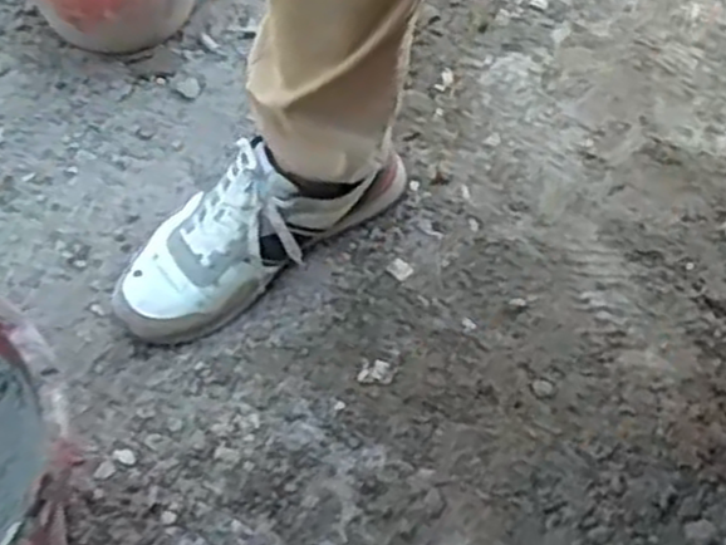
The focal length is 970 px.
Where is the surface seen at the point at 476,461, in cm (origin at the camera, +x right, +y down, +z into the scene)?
(9.2, 15.0, 79.7)

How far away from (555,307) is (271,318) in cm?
24.8

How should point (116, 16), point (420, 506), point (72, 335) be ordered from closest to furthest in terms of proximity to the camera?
point (420, 506)
point (72, 335)
point (116, 16)

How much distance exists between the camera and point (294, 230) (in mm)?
827

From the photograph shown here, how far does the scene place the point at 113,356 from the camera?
85.9cm

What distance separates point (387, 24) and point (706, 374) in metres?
0.412

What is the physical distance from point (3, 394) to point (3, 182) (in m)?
0.353

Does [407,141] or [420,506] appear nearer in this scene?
[420,506]

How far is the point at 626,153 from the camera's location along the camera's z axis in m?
0.924

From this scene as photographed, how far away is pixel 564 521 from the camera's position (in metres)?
0.777

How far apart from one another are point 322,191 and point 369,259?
0.324 ft

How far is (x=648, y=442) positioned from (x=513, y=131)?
32.8 cm

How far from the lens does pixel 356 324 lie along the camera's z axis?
2.817 feet

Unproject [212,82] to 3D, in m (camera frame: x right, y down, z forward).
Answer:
(-0.154, -0.197, 1.002)

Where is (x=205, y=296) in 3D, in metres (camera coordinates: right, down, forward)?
(-0.130, 0.019, 0.829)

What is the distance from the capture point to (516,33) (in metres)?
1.017

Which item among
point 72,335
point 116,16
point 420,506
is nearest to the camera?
point 420,506

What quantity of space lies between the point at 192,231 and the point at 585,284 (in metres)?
0.345

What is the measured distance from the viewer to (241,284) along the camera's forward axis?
2.740 feet

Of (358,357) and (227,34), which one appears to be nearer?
(358,357)

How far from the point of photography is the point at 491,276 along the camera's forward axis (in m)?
0.880

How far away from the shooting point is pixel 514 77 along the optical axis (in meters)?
0.983
